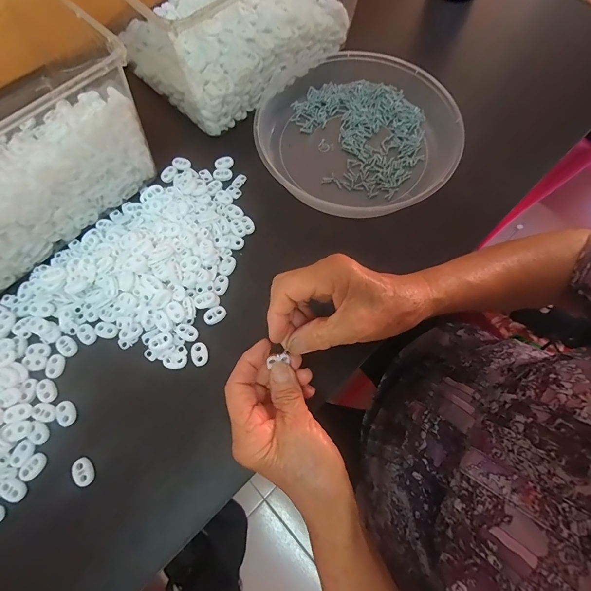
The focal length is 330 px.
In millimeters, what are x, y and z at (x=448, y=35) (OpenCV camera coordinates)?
(274, -467, 584)

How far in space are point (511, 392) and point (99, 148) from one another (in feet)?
1.41

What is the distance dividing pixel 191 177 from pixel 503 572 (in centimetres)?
44.3

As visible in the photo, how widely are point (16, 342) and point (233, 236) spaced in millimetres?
234

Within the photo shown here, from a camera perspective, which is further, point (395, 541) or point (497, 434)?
point (395, 541)

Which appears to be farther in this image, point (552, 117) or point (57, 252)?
point (552, 117)

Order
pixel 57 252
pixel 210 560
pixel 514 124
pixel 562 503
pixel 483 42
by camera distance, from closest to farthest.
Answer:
pixel 562 503 < pixel 57 252 < pixel 483 42 < pixel 514 124 < pixel 210 560

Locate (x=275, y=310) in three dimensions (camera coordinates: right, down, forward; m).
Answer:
(-0.015, 0.011, 0.240)

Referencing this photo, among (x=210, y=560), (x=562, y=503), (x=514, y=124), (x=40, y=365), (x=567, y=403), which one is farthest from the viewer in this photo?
(x=210, y=560)

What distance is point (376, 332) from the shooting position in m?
0.23

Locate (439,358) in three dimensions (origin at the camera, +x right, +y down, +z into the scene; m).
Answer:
(0.199, 0.087, 0.451)

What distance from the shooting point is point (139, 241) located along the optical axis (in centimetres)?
33.1

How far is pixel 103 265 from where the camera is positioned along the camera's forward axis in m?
0.33

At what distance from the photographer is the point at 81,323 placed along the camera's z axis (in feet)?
1.07

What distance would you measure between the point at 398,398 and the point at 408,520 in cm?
12.9

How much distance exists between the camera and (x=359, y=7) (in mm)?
610

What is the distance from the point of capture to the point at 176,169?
0.39 metres

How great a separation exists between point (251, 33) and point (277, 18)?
3.6cm

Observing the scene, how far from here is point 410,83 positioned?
16.35 inches

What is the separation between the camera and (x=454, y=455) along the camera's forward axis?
0.977ft

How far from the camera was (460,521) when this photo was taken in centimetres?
24.7

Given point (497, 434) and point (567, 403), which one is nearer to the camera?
point (567, 403)

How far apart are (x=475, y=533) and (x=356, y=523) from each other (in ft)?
0.28
